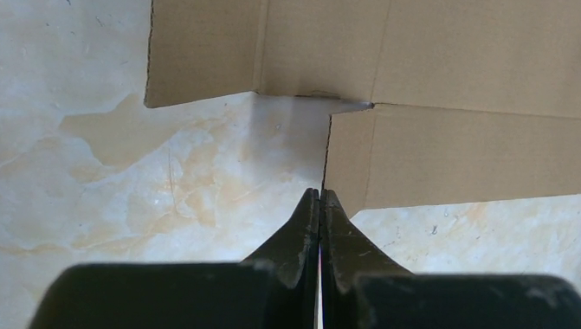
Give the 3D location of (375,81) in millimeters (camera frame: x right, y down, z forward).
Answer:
(43, -42, 186)

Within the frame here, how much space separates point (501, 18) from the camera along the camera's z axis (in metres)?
0.197

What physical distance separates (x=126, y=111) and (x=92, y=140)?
1.8cm

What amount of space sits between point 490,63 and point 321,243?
0.175m

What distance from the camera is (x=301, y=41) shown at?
16.8 cm

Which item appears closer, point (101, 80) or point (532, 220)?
point (101, 80)

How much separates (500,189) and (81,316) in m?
0.273

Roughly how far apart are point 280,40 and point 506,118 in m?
0.159

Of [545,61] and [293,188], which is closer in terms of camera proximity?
[293,188]

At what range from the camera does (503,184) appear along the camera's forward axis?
0.820 feet

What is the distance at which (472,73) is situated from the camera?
20.4 cm

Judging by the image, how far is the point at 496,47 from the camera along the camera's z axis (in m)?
0.203

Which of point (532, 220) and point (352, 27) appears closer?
point (352, 27)

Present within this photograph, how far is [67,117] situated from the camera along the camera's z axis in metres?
0.152

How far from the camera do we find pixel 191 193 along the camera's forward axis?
182 mm

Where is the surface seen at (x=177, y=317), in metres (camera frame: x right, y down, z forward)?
(-0.009, 0.012, 0.031)

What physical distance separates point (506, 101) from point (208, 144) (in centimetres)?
18.2

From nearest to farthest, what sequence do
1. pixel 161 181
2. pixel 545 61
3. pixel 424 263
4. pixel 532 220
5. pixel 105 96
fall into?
1. pixel 105 96
2. pixel 161 181
3. pixel 545 61
4. pixel 424 263
5. pixel 532 220

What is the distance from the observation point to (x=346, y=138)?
0.606 ft

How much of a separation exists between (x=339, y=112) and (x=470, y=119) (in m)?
0.088

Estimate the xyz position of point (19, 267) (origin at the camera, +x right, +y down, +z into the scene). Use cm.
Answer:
(-11.6, 4.4, 17.0)

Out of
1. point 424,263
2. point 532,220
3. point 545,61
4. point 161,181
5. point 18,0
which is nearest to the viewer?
point 18,0

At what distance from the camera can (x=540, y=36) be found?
21.2 cm
